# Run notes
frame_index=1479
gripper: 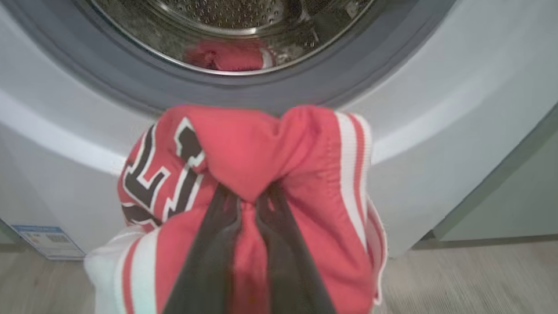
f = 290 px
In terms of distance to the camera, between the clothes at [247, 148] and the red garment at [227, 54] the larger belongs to the red garment.
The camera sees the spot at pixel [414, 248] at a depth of 575 millimeters.
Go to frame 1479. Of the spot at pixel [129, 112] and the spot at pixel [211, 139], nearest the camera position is the spot at pixel [211, 139].
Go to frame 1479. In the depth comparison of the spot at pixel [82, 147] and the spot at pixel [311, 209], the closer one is the spot at pixel [311, 209].
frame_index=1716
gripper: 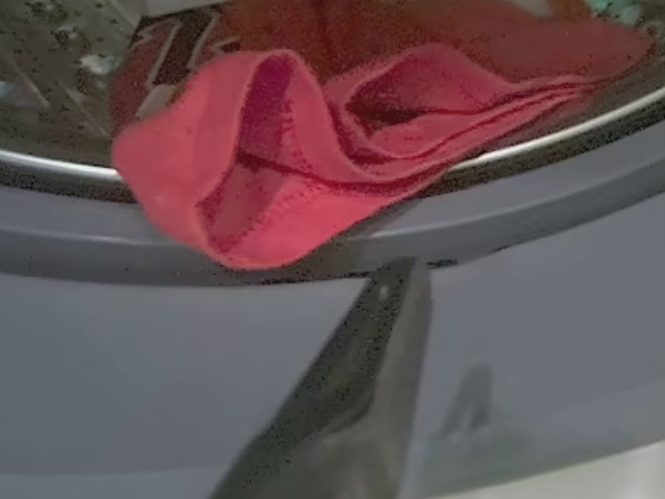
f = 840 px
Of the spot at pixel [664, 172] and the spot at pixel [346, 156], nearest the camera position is the spot at pixel [664, 172].
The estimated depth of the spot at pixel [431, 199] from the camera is 243 millimeters.
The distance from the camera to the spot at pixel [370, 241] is 237 millimeters.
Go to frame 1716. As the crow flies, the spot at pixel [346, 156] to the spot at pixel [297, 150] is 13 millimeters.
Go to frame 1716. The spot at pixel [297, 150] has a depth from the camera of 235 millimeters.
